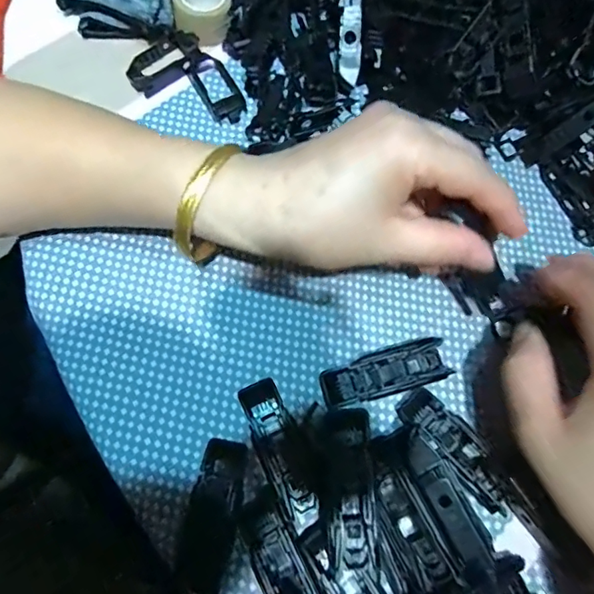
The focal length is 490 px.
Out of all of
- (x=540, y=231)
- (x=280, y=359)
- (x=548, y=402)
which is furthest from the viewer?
(x=540, y=231)

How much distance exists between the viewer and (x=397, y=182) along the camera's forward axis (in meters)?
0.187

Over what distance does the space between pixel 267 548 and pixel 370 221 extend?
0.510ft

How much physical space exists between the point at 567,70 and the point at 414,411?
8.35 inches

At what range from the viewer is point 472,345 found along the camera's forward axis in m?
0.264

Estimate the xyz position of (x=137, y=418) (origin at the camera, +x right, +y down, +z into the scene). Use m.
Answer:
(-0.080, 0.060, 0.252)

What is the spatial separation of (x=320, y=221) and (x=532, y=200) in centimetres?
16.9

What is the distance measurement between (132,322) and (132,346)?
0.043 ft

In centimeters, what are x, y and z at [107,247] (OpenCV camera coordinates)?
(-10.6, -2.8, 27.9)

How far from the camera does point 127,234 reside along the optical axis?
0.281 metres

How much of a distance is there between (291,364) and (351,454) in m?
0.057

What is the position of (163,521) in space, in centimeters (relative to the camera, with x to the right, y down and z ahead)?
(-6.3, 10.6, 23.9)

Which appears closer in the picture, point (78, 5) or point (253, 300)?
point (253, 300)

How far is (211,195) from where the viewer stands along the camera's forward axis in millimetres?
205

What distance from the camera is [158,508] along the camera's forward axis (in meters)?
0.240

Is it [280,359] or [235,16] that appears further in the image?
[235,16]

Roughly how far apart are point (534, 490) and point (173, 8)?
335 mm

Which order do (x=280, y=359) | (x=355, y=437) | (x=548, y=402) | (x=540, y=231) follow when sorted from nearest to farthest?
(x=548, y=402), (x=355, y=437), (x=280, y=359), (x=540, y=231)

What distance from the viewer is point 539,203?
29.0cm

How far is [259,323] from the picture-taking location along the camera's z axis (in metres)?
0.267

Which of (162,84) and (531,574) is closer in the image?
(531,574)

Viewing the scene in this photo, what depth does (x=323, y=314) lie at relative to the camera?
267mm

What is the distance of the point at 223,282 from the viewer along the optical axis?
0.273 metres
